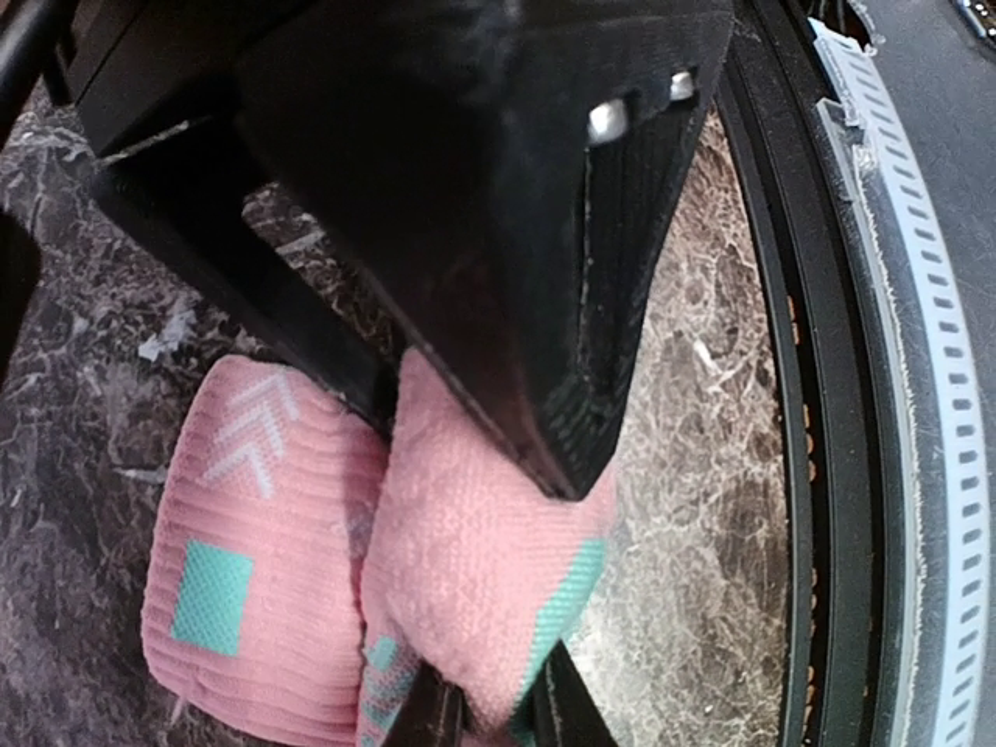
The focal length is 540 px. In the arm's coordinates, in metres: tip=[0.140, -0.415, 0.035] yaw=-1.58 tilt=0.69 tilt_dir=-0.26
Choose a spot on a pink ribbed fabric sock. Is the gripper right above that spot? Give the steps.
Pink ribbed fabric sock: at (483, 568)
Where the gripper would land: (473, 624)
Offset right in the image ≈ -0.006 m
Offset up in the image ≈ 0.019 m
Image right, in the arm's axes = (cos(yaw), sin(yaw)) = (cos(-1.58), sin(-1.58)) = (-0.009, -1.000)
Image up, in the arm's axes = (-sin(yaw), cos(yaw)) = (1.000, -0.009)
Move = offset right × image right + offset up × image up = -0.006 × (-0.009, -1.000) + 0.019 × (1.000, -0.009) = (0.019, 0.006) m
New position = tip + move = (0.140, -0.415) + (0.019, 0.006) = (0.159, -0.409) m
Length of the move = √(0.019² + 0.006²) = 0.01992 m
Lined up (within 0.02 m)? 0.01992 < 0.02, so yes
